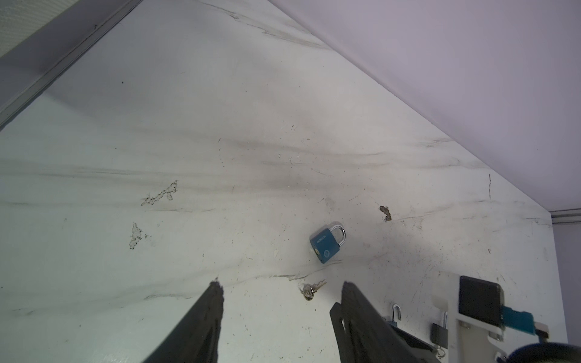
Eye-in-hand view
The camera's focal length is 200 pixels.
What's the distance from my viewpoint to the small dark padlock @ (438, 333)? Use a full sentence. Seen from the camera, the small dark padlock @ (438, 333) lies at a depth of 350 millimeters.
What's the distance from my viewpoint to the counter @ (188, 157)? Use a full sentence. Seen from the camera, the counter @ (188, 157) lies at a depth of 290 millimeters.
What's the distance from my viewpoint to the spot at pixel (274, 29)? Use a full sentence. Seen from the camera, the spot at pixel (274, 29) lies at a depth of 408 millimeters.
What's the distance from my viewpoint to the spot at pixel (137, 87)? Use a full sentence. Seen from the camera, the spot at pixel (137, 87) lies at a depth of 291 millimeters.
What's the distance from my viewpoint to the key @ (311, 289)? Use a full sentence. Seen from the camera, the key @ (311, 289) lies at a depth of 303 millimeters.
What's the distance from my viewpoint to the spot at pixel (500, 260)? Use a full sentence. Seen from the camera, the spot at pixel (500, 260) lies at a depth of 472 millimeters.
